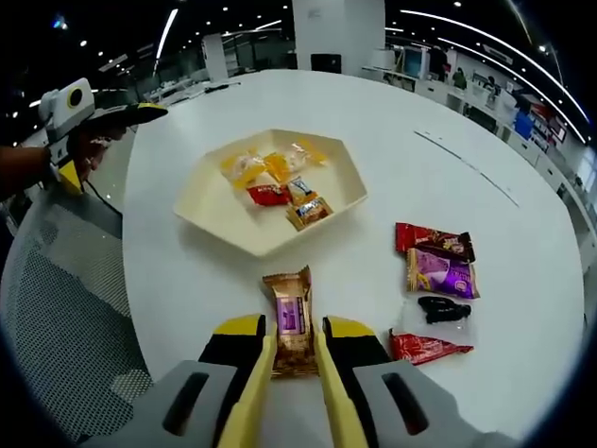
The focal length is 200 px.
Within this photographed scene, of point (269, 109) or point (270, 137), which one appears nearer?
point (270, 137)

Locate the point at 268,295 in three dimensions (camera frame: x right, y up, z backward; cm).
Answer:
(-2.4, -5.8, -15.5)

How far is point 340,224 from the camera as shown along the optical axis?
0.656 feet

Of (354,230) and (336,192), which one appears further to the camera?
(336,192)

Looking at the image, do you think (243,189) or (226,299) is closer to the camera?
(226,299)

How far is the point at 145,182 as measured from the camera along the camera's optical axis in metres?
0.289

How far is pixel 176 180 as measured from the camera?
27.9cm

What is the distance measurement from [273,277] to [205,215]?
0.119 m

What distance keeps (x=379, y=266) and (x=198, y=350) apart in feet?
0.559

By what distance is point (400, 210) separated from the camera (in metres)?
0.209

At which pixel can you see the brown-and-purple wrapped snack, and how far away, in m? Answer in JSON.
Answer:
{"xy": [291, 320], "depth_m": 0.120}

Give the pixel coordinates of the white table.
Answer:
[526,281]

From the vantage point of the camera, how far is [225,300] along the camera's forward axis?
0.153 metres

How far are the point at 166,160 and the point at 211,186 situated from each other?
0.203 meters

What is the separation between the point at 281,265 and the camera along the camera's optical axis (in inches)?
6.81

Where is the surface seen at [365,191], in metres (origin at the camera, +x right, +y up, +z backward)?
(0.064, 0.031, -0.183)

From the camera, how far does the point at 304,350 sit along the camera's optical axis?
10.5cm

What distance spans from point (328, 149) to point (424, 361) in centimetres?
26.3

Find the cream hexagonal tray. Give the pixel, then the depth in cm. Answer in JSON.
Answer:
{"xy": [210, 218], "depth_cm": 20.9}

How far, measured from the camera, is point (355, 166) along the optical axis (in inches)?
8.20
